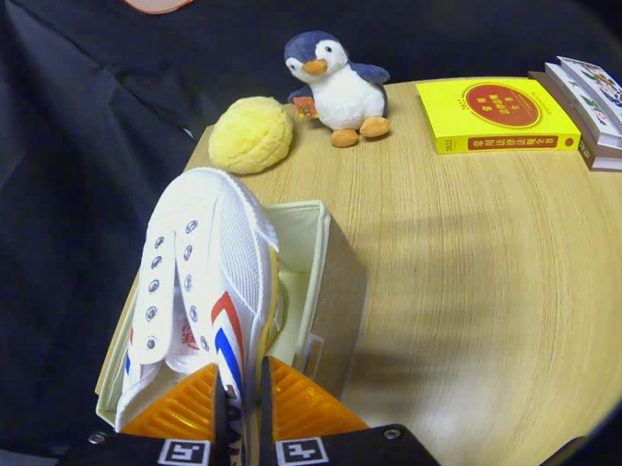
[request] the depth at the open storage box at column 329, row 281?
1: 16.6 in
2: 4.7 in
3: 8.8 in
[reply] 3
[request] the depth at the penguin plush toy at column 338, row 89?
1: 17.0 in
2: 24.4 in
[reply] 1
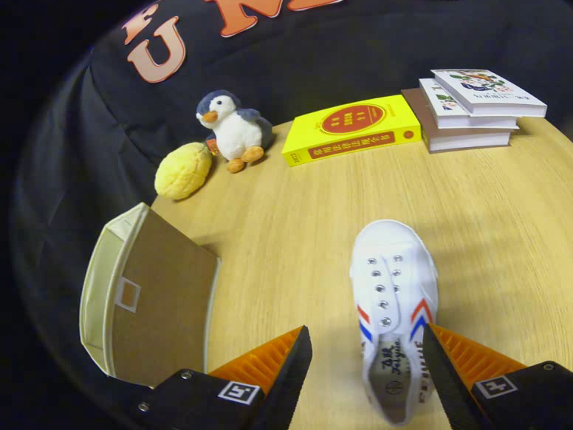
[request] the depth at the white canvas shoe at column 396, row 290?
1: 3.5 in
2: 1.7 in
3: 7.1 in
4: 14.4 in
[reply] 3
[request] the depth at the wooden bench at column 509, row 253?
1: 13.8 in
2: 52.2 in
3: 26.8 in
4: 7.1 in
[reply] 4
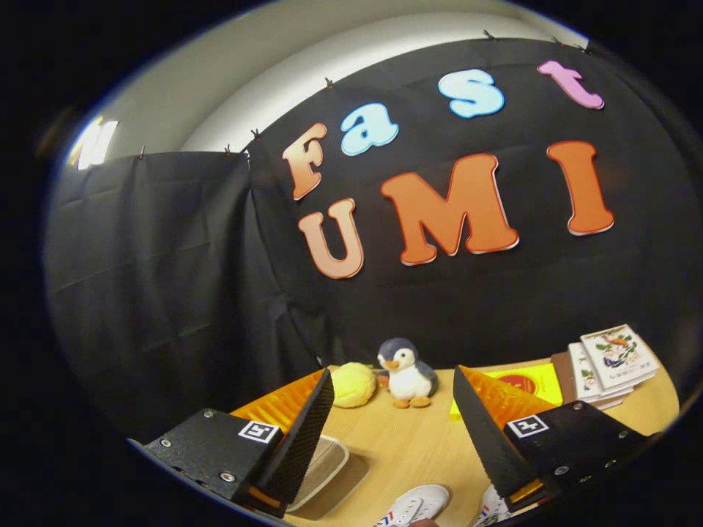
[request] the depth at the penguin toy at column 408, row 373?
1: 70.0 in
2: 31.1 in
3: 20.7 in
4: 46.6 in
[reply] 3
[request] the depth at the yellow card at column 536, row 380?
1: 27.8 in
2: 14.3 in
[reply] 2
